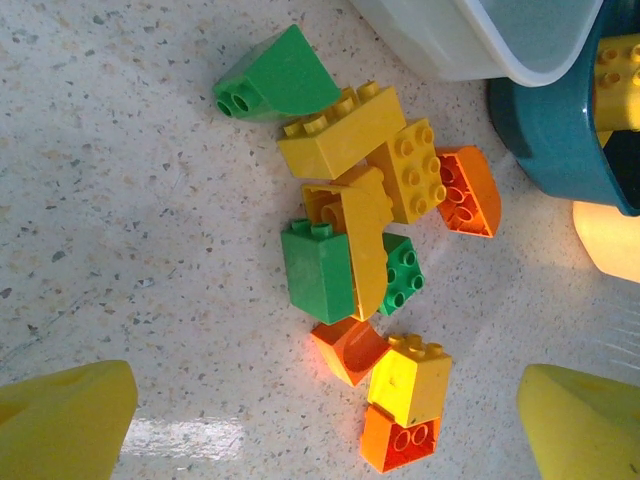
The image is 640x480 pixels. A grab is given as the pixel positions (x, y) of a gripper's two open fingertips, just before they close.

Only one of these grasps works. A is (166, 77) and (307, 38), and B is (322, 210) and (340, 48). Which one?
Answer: A

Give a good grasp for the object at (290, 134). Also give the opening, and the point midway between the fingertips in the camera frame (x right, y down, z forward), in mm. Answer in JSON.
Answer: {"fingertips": [[259, 179], [330, 55]], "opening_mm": 66, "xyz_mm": [-10, -54, 170]}

